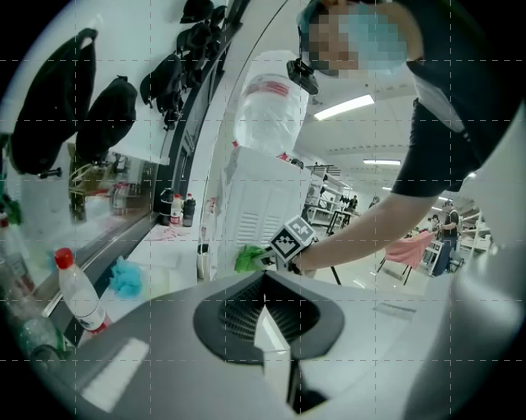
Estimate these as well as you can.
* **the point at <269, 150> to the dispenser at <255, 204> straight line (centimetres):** 19.0
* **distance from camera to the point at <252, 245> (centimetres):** 38.1
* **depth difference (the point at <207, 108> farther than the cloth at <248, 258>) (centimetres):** 108.4
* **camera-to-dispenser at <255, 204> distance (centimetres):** 35.1
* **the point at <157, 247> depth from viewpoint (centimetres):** 45.1
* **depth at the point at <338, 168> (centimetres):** 498.3
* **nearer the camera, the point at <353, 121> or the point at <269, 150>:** point at <269, 150>
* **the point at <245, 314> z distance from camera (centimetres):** 7.6
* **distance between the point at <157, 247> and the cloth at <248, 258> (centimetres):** 44.5
